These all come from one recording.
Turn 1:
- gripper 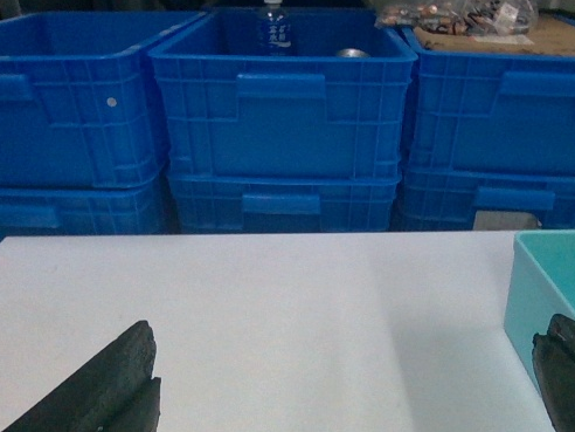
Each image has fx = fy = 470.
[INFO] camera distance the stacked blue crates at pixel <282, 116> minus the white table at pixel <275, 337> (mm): 133
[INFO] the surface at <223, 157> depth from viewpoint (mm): 616
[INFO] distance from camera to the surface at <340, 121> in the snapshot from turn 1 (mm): 580
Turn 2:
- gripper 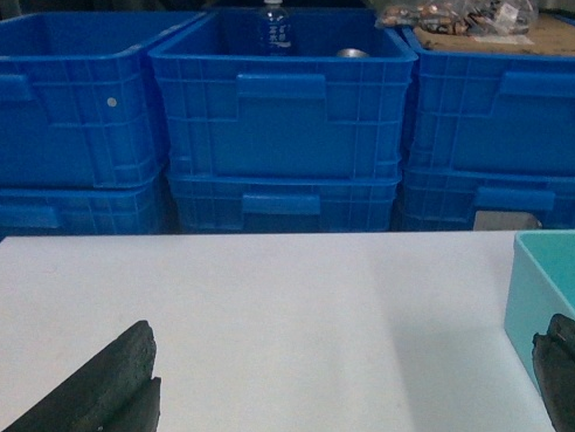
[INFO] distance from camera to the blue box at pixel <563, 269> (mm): 422
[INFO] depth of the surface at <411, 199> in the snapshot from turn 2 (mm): 674
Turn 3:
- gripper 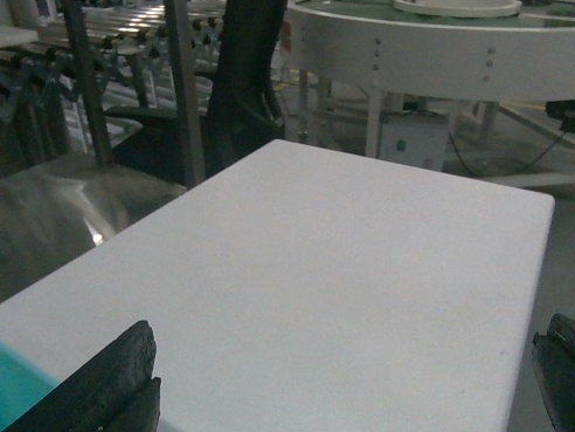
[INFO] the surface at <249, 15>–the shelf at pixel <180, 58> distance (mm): 273
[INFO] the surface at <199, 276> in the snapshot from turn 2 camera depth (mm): 534
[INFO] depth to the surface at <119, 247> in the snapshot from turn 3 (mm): 596
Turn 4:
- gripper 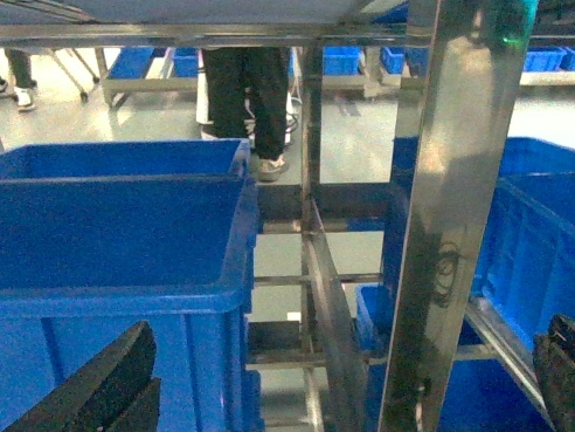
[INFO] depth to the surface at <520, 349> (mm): 548
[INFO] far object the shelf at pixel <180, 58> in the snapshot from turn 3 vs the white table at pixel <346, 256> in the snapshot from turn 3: shelf
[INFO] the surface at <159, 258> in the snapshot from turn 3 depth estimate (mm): 575
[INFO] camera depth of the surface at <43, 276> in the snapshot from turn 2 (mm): 540
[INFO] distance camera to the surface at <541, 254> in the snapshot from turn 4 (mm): 497
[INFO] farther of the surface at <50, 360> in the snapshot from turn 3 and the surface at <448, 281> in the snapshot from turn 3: surface at <448, 281> in the snapshot from turn 3
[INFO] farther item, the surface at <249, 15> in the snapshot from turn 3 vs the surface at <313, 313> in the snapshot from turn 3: surface at <249, 15> in the snapshot from turn 3
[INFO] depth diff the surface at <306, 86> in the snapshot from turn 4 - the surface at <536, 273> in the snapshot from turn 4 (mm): 434
